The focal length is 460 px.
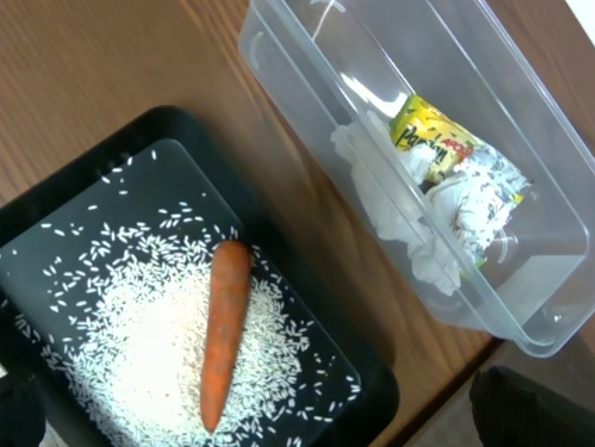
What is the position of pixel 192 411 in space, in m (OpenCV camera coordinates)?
(-0.074, 0.132, 0.311)

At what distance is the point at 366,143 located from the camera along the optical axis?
290 mm

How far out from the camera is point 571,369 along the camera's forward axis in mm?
425

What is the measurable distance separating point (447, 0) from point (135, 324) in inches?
12.46

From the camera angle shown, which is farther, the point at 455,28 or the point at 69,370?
the point at 455,28

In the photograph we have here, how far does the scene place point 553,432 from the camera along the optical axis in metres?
0.07

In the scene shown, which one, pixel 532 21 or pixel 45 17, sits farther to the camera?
pixel 532 21

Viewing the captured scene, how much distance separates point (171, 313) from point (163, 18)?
22.5 centimetres

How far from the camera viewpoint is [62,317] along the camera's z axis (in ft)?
0.96

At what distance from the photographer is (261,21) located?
29.7 cm

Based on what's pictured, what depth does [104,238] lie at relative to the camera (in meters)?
0.31

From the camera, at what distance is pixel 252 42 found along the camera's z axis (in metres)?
0.33

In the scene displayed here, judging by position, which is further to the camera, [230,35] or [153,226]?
[230,35]

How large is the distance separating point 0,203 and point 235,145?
171 millimetres

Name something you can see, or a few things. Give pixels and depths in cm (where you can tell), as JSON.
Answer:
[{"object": "carrot", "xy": [226, 331], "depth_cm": 30.6}, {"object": "wrapper", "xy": [434, 135], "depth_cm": 36.7}, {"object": "clear tub", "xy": [588, 245]}]

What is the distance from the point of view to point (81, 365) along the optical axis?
293 mm

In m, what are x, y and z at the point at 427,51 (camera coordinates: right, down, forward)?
(0.101, -0.135, 0.368)
